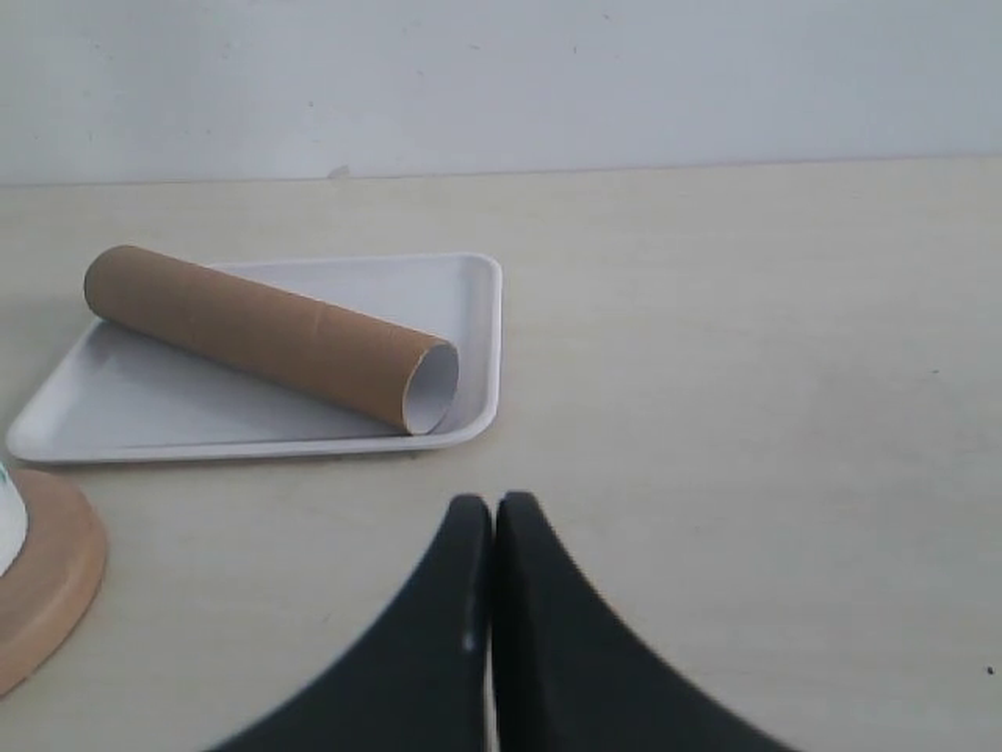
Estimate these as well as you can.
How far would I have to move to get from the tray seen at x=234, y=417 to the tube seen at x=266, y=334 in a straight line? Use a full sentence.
Between the tray seen at x=234, y=417 and the tube seen at x=266, y=334, the distance is 0.053 m.
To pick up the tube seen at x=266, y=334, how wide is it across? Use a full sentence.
The real width of the tube seen at x=266, y=334 is roughly 0.049 m.
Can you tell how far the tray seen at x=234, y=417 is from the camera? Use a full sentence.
The camera is separated from the tray seen at x=234, y=417 by 0.427 m.
